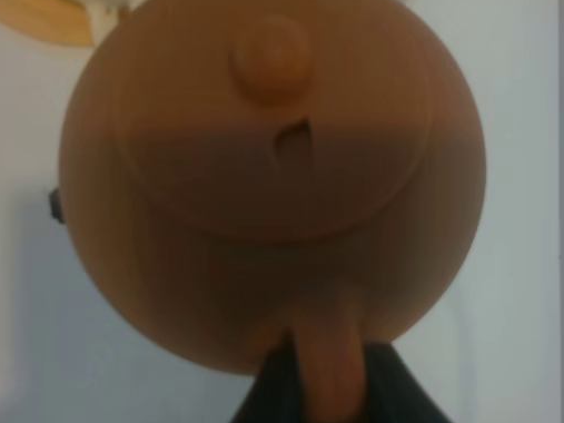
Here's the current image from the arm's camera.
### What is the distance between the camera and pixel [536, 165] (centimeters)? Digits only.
36.3

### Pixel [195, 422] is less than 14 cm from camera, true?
No

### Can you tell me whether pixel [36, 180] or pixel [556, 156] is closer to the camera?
pixel [36, 180]

